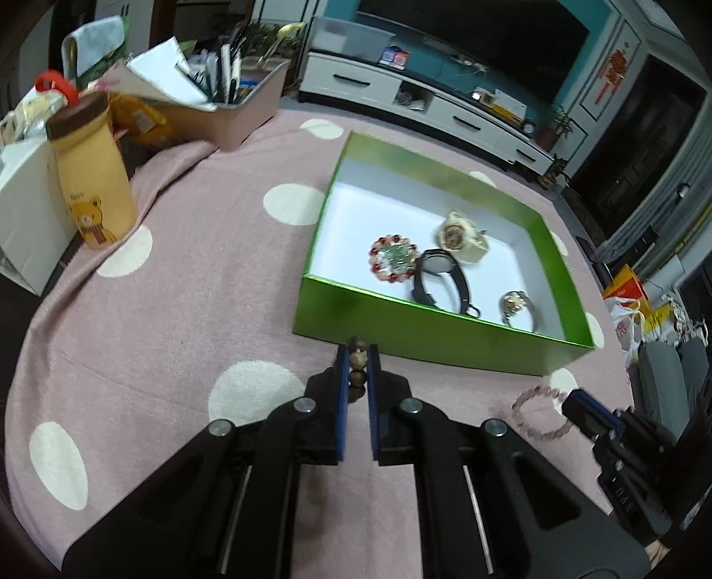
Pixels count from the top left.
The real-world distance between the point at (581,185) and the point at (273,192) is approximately 322.2 cm.
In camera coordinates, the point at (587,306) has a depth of 36.0 cm.
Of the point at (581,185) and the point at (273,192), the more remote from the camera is the point at (581,185).
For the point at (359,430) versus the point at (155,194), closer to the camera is the point at (359,430).
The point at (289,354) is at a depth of 18.7 cm.
